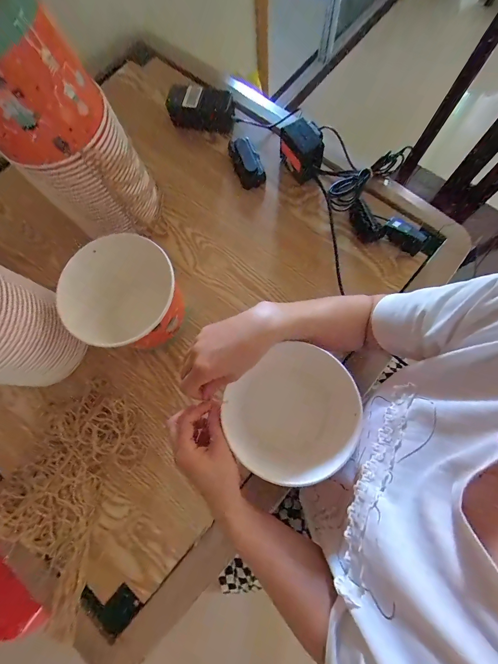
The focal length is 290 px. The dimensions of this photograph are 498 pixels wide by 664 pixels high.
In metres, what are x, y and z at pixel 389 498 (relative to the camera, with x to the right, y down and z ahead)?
(0.139, 0.164, 0.282)

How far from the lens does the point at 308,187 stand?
55.2 centimetres

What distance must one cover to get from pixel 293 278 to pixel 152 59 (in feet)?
2.055

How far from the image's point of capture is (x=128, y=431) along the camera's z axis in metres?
0.464

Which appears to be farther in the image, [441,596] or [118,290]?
[118,290]

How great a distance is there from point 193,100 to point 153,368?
0.545m

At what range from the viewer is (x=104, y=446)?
1.494ft

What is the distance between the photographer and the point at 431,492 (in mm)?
250

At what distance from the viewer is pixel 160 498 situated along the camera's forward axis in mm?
449

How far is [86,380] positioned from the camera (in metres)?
0.497

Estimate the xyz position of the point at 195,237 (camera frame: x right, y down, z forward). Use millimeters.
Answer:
(-107, -187, 567)

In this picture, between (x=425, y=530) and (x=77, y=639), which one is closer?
(x=425, y=530)

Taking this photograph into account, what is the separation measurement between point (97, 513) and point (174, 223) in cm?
52.1

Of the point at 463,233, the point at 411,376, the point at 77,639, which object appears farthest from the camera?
the point at 463,233

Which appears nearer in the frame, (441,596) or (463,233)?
(441,596)

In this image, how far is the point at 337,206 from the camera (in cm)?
53.7

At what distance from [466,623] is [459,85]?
1101 millimetres

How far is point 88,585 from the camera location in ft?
1.385

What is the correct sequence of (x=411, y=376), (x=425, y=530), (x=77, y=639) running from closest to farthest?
(x=425, y=530)
(x=411, y=376)
(x=77, y=639)

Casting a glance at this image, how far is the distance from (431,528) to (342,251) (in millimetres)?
427

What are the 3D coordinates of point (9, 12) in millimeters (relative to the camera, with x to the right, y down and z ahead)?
(-226, -302, 271)

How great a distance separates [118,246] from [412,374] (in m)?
0.440
